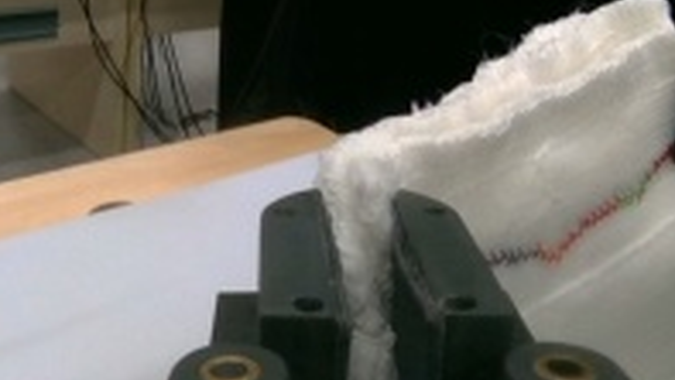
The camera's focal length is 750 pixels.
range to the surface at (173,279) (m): 0.425
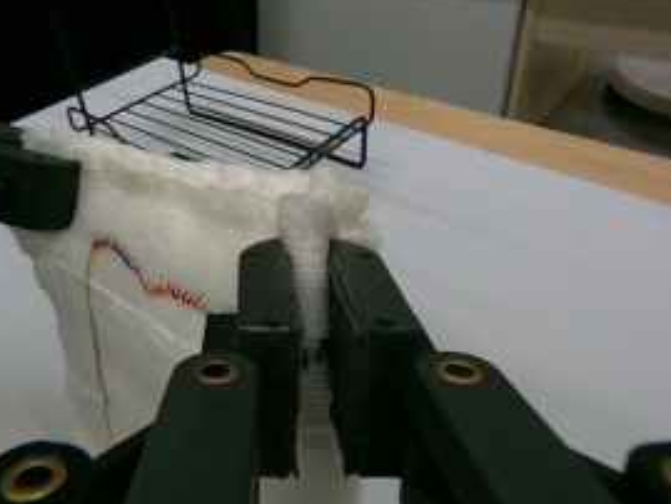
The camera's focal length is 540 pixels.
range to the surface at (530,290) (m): 0.317
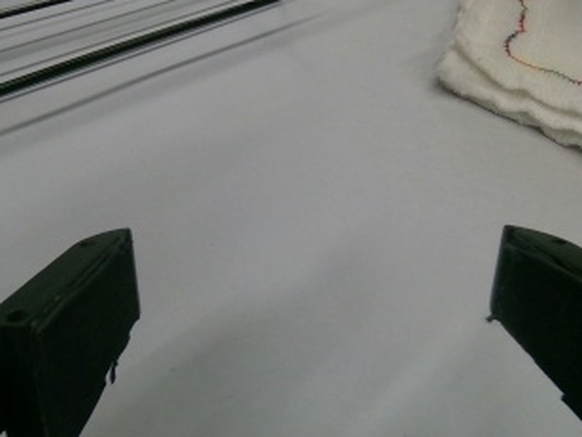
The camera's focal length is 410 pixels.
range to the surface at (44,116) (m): 0.179
